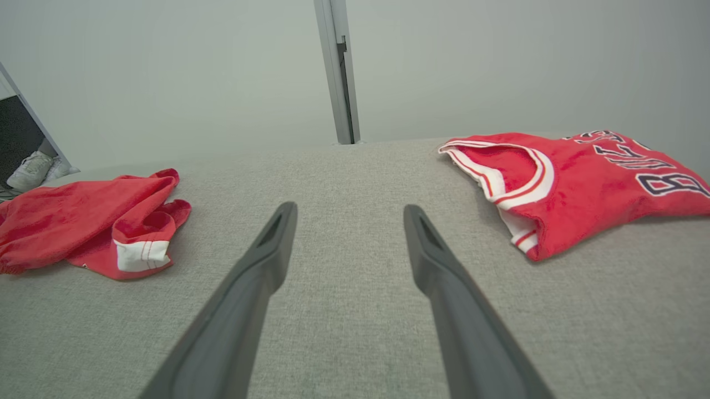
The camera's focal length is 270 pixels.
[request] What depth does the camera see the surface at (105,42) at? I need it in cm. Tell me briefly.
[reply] 65.9 cm.
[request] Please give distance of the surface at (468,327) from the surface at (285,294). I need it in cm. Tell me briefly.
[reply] About 16.9 cm.
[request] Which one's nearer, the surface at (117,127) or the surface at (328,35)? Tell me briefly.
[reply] The surface at (328,35), I think.
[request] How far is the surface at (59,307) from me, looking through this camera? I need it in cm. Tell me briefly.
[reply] 22.3 cm or so.
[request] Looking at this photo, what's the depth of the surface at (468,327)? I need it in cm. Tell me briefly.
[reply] 6.2 cm from the camera.
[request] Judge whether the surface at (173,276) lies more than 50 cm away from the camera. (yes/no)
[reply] no
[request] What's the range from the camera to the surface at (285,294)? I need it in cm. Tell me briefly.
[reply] Roughly 20.5 cm from the viewpoint.
